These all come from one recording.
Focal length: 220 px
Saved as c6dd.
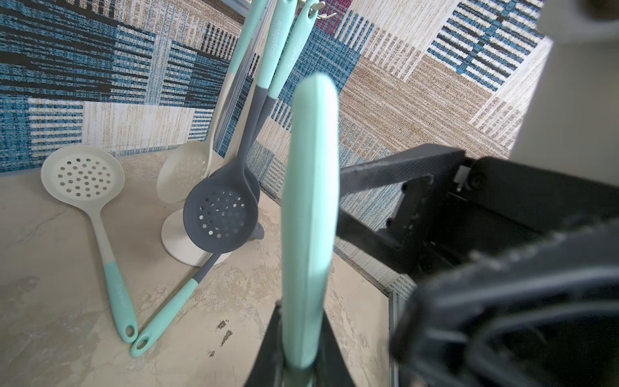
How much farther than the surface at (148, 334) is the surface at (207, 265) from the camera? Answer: about 9.1 cm
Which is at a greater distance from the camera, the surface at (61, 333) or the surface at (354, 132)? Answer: the surface at (354, 132)
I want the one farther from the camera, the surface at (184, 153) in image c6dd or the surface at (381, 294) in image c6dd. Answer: the surface at (381, 294) in image c6dd
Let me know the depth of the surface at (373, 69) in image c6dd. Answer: about 50.9 cm
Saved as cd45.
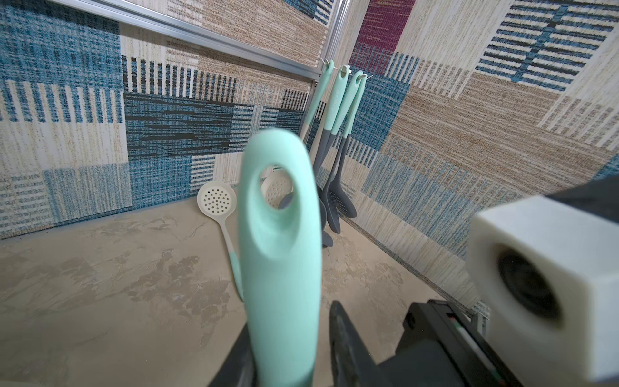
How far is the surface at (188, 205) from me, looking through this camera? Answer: about 57.1 cm
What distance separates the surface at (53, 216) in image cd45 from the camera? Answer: about 42.3 cm
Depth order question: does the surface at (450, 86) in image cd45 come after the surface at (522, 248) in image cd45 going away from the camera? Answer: yes
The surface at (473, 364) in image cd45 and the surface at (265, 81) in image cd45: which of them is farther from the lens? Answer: the surface at (265, 81) in image cd45
